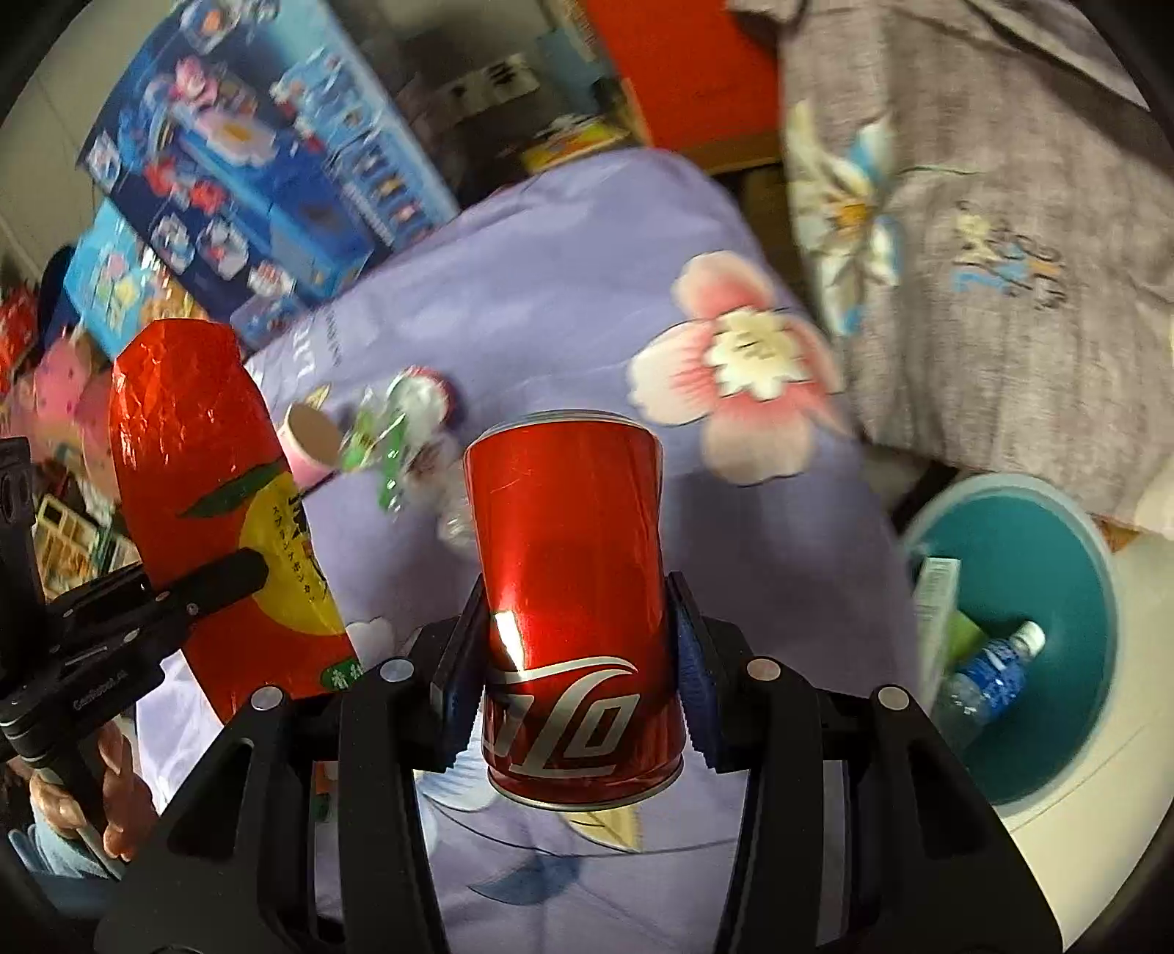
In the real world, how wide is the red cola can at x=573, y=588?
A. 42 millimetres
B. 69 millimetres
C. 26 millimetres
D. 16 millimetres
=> A.
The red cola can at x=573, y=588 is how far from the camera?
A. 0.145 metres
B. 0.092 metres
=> B.
